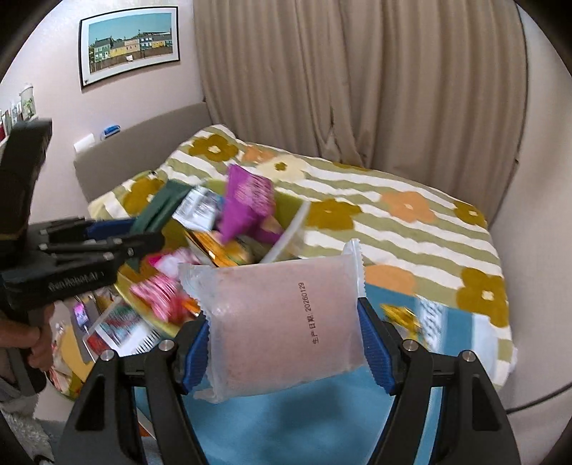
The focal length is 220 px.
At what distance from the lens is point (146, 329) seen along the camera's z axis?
0.331 m

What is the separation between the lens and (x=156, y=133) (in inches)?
43.23

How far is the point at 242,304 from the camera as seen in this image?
0.100 metres

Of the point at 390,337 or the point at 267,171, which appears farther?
the point at 267,171

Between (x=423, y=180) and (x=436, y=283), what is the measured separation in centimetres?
81.9

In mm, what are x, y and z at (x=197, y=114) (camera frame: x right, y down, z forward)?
(-659, -954, 1310)

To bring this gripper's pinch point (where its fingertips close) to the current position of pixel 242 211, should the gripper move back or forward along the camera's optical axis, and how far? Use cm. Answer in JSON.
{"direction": "forward", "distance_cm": 17.3}

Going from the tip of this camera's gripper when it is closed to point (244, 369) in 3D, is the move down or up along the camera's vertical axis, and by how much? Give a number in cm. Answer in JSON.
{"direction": "down", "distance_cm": 2.5}

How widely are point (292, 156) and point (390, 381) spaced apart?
128.0 cm

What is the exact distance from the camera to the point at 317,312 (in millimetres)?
105

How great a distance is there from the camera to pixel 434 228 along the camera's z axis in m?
0.786

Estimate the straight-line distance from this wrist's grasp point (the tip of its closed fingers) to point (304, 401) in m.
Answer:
0.224

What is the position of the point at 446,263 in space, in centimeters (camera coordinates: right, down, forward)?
(57.8, 6.6, 64.4)

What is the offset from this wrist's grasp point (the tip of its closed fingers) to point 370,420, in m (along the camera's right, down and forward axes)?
(0.117, 0.211, 0.090)

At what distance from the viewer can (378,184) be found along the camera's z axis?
1023mm

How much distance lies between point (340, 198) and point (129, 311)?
2.925ft

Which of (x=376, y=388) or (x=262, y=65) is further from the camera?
(x=262, y=65)

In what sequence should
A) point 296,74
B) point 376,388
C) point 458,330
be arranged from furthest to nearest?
point 296,74 > point 458,330 > point 376,388

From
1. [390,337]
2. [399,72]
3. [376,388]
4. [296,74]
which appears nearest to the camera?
[390,337]

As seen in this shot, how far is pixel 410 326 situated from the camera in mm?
271

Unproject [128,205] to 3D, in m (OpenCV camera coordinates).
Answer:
(-0.741, -0.181, 0.823)

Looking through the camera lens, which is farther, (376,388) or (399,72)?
(399,72)

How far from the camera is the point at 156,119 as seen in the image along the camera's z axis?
3.502 ft

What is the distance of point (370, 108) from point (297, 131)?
0.514 meters

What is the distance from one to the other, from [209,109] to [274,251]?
1.617 m

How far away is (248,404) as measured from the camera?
25.3cm

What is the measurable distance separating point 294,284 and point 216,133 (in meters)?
1.490
